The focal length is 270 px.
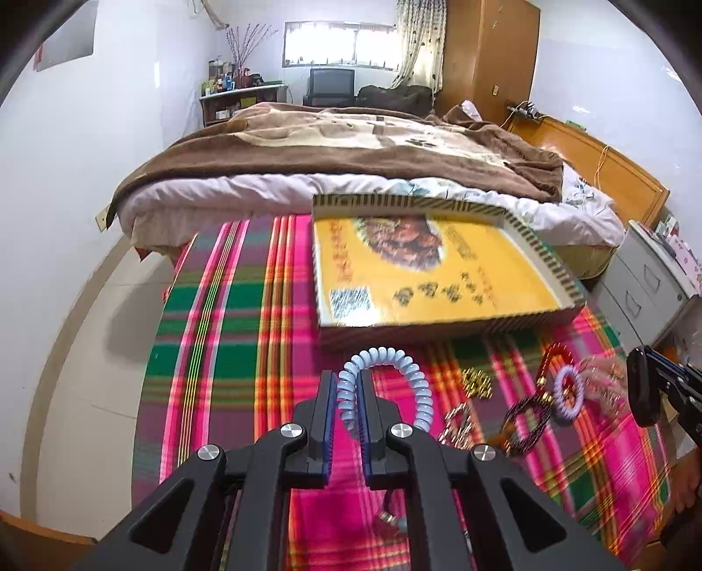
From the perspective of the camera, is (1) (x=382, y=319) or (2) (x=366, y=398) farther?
(1) (x=382, y=319)

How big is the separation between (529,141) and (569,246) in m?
1.365

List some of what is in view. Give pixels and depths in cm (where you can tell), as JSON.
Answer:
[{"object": "plaid tablecloth", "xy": [228, 343], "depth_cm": 22.1}, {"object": "pale blue coil hair tie", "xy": [397, 378]}]

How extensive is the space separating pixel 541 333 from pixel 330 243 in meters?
0.276

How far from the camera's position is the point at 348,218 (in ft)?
1.197

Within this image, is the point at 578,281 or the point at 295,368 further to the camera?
the point at 578,281

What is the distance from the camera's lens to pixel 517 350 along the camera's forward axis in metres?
0.234

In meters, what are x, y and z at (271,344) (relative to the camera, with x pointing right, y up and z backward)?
(-0.065, -0.032, -0.224)

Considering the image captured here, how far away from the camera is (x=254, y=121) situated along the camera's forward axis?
0.836m

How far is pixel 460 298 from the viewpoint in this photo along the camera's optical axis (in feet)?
0.889

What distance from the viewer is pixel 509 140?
1176 millimetres

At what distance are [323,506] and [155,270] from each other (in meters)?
1.275

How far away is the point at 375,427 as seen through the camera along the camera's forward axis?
0.077 metres

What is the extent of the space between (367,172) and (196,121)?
6.820 ft

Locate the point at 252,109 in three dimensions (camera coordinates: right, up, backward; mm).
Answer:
(-584, 1206, -1244)

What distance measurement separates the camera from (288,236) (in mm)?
335

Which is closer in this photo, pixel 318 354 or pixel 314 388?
pixel 314 388

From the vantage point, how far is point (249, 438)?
168mm
